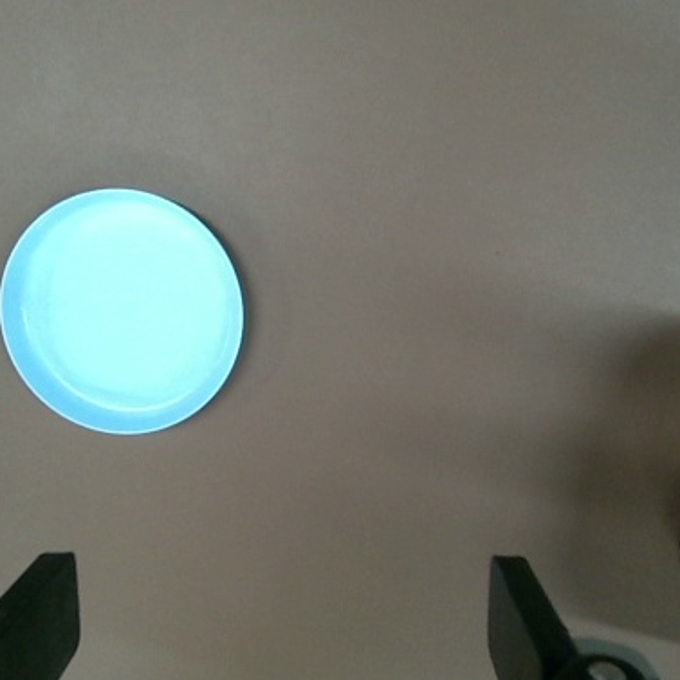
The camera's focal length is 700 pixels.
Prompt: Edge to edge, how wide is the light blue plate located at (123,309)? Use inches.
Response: Around 7.3 inches

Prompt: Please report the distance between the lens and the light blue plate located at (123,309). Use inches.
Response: Around 21.1 inches

